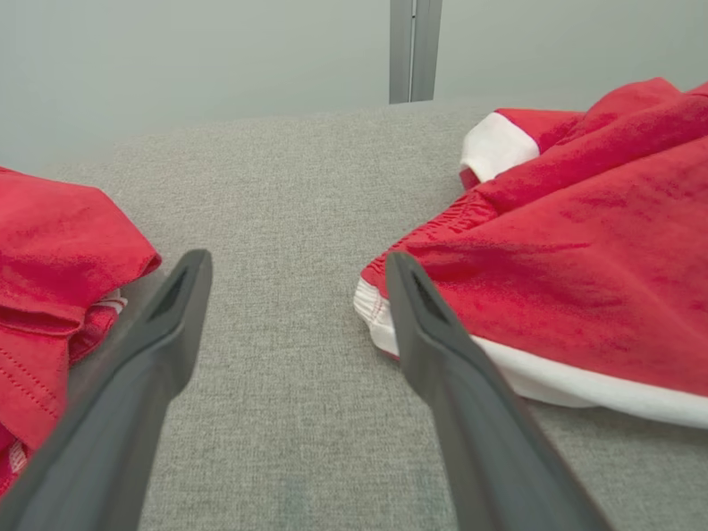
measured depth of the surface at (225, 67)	25.9 inches
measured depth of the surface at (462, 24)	25.8 inches
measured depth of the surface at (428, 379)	3.3 inches
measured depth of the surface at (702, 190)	7.1 inches
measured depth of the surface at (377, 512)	6.1 inches
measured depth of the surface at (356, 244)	9.7 inches
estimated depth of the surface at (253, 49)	25.4 inches
